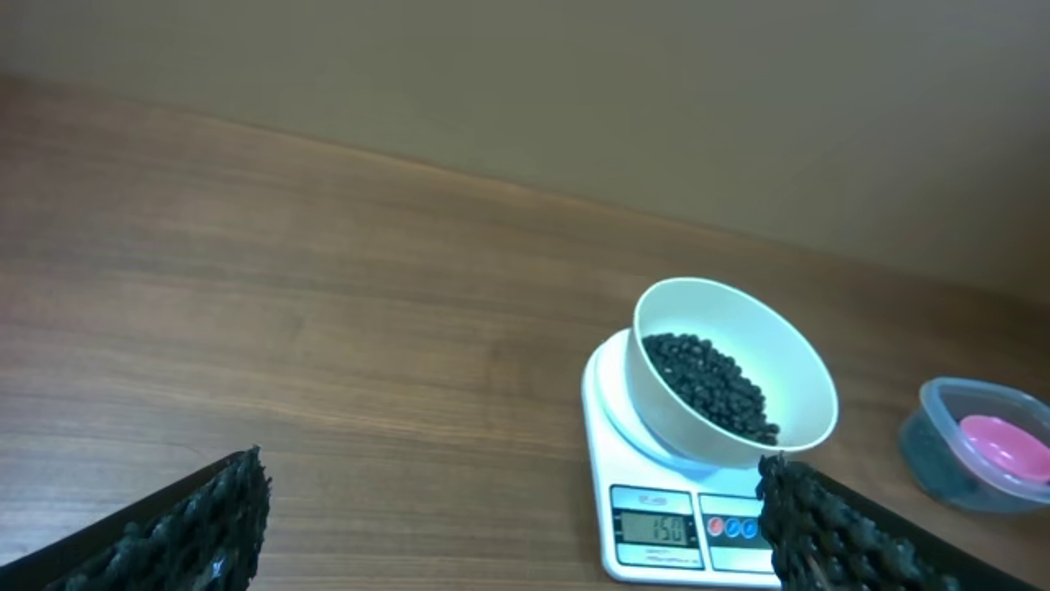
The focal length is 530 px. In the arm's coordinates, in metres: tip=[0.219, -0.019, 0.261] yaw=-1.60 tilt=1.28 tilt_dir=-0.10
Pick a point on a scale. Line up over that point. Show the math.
Scale: at (680, 508)
Going straight down, the gripper lands: below the picture
Error right in the picture ≈ 0.186 m
Error up in the picture ≈ 0.134 m
Picture right, in the arm's axes = (cos(yaw), sin(yaw)) = (cos(-1.60), sin(-1.60)) = (-0.029, -1.000)
Picture up, in the arm's axes = (-sin(yaw), cos(yaw)) = (1.000, -0.029)
Move = error right × picture right + error up × picture up = 0.186 × (-0.029, -1.000) + 0.134 × (1.000, -0.029) = (0.129, -0.190) m
New position = tip + move = (0.219, -0.019) + (0.129, -0.190) = (0.348, -0.209) m
Length of the move = √(0.129² + (-0.190)²) = 0.230 m
Lined up before moving (within 0.02 m)? 0.230 ≥ 0.02, so no
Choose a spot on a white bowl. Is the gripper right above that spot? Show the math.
White bowl: at (694, 306)
Going straight down, the gripper lands: below the picture
Error right in the picture ≈ 0.206 m
Error up in the picture ≈ 0.296 m
Picture right, in the arm's axes = (cos(yaw), sin(yaw)) = (cos(-1.60), sin(-1.60)) = (-0.029, -1.000)
Picture up, in the arm's axes = (-sin(yaw), cos(yaw)) = (1.000, -0.029)
Move = error right × picture right + error up × picture up = 0.206 × (-0.029, -1.000) + 0.296 × (1.000, -0.029) = (0.290, -0.215) m
New position = tip + move = (0.219, -0.019) + (0.290, -0.215) = (0.509, -0.234) m
Length of the move = √(0.290² + (-0.215)²) = 0.361 m
Lined up (within 0.02 m)? 0.361 ≥ 0.02, so no
